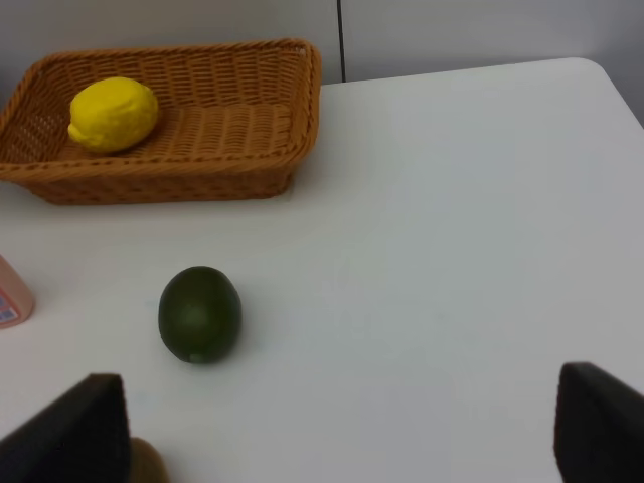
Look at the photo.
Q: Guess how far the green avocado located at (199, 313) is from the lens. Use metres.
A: 0.409
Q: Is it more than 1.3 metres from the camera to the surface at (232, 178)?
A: No
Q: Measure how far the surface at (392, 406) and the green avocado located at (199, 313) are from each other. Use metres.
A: 0.143
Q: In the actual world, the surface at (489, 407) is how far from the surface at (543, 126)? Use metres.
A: 0.308
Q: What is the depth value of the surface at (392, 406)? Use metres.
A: 0.401
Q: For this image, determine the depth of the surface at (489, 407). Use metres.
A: 0.394
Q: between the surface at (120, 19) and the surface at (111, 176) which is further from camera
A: surface at (120, 19)
